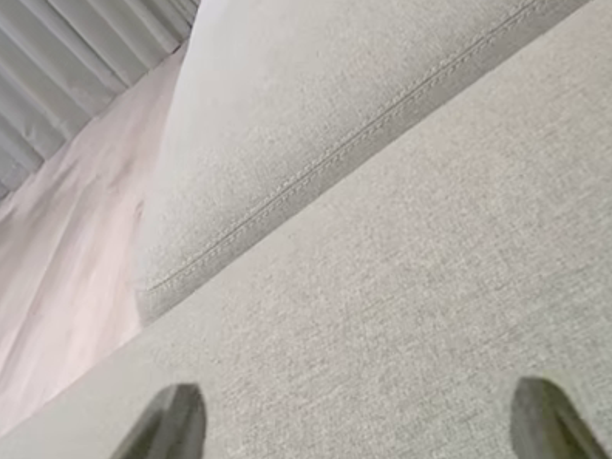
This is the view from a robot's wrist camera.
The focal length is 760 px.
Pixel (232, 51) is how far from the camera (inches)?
32.2 in.
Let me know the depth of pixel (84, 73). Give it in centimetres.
381.6 cm.
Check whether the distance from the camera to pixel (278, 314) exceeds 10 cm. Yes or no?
Yes.
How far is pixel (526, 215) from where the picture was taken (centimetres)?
24.8 cm.
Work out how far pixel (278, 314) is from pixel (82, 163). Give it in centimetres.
309.9 cm.
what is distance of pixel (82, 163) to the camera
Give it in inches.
128.3 in.
